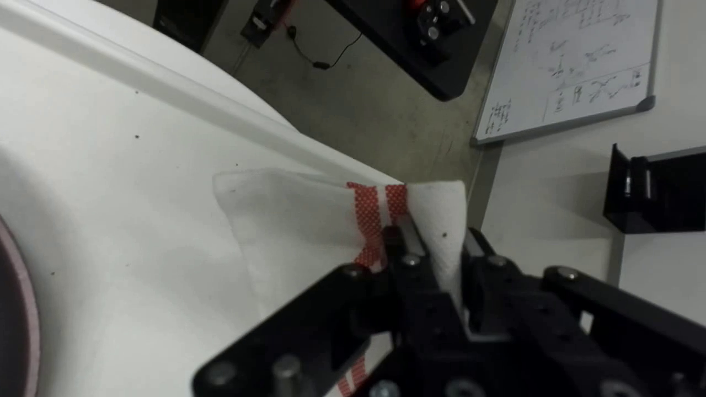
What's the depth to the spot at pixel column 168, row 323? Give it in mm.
about 310 mm
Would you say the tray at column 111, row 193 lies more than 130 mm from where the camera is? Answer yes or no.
yes
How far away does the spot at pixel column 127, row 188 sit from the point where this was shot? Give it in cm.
about 31.0 cm
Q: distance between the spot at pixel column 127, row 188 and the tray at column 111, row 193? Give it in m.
about 0.011 m
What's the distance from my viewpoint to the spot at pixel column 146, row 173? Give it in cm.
about 31.9 cm
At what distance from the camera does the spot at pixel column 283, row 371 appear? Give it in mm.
about 84 mm
